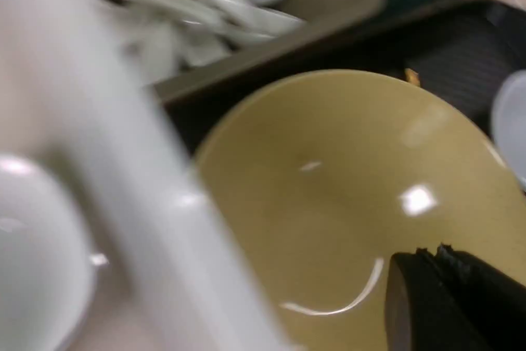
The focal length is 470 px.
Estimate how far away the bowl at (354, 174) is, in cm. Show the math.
True span ≈ 18.2 cm
Edges: (242, 248), (497, 154)
Apparent span = √((497 - 242)² + (248 - 154)²) = 272 px
Distance = focal length · true span / apparent span = 470 · 18.2 / 272 = 31.4 cm
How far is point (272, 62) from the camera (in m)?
0.337
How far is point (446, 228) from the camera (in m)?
0.329
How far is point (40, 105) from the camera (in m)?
0.335
